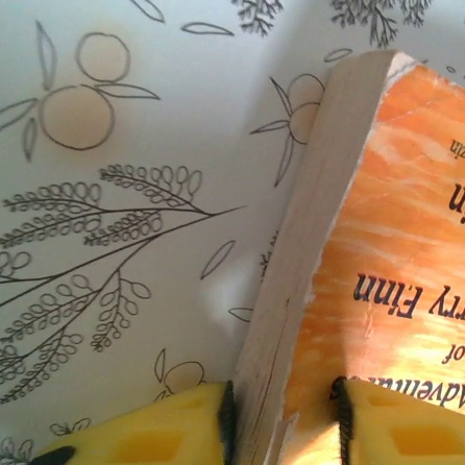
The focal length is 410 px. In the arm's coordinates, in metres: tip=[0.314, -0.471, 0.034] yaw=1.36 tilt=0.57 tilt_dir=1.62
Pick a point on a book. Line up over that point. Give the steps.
Book: pixel (439, 260)
Where the gripper would land: (285, 399)
Offset right in the picture ≈ 0.034 m
Offset up in the picture ≈ 0.031 m
Picture right, in the arm's axes = (cos(yaw), sin(yaw)) = (cos(1.36), sin(1.36)) = (0.209, 0.978)
Picture up, in the arm's axes = (-sin(yaw), cos(yaw)) = (-0.978, 0.209)
Move = offset right × picture right + offset up × picture up = 0.034 × (0.209, 0.978) + 0.031 × (-0.978, 0.209) = (-0.023, 0.040) m
Goal = tip + move = (0.314, -0.471) + (-0.023, 0.040) = (0.291, -0.431) m
Length of the move = √((-0.023)² + 0.040²) = 0.046 m
Already lined up (within 0.02 m)? 0.046 ≥ 0.02, so no
